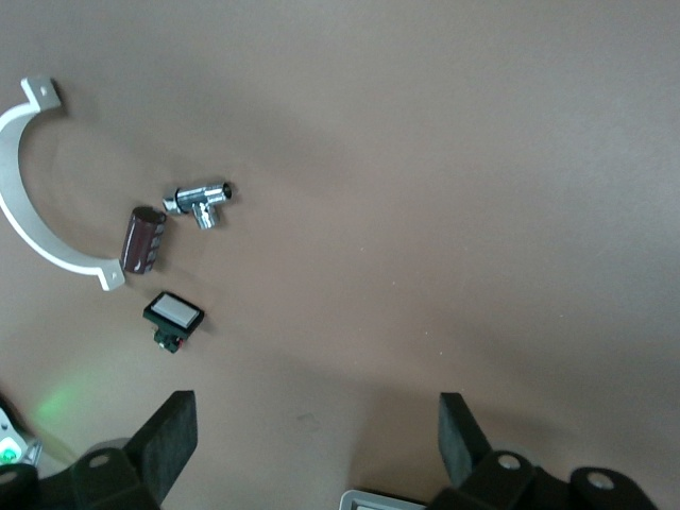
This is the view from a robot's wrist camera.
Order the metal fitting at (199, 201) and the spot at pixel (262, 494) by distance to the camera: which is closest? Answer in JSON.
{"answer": "metal fitting at (199, 201)"}
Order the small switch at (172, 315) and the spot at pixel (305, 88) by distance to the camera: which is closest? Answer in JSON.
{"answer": "spot at pixel (305, 88)"}
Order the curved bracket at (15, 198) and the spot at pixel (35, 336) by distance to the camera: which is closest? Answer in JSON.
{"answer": "curved bracket at (15, 198)"}
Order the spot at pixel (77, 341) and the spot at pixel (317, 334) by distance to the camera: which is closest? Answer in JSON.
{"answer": "spot at pixel (317, 334)"}
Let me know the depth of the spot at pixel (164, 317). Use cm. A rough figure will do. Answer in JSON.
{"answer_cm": 40}
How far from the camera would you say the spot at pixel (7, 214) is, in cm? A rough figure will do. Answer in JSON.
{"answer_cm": 40}
